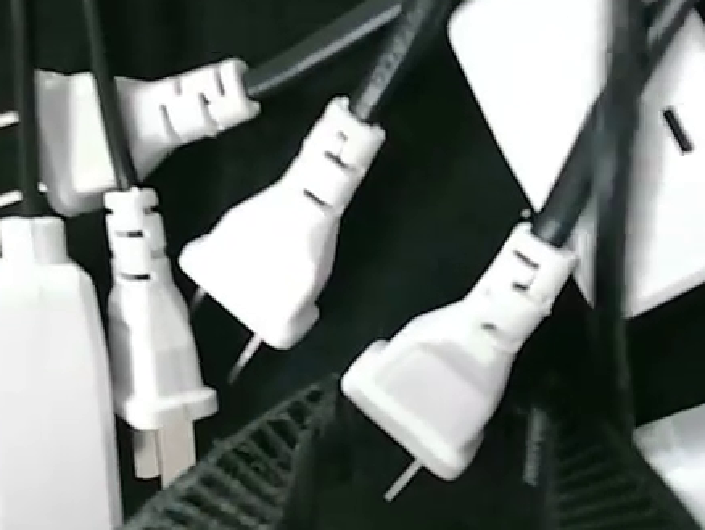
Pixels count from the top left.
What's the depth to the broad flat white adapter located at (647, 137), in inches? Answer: 3.9
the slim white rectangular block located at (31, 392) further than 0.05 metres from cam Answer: Yes
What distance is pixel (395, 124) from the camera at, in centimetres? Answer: 12.3
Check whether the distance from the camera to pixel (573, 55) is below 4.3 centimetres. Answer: No
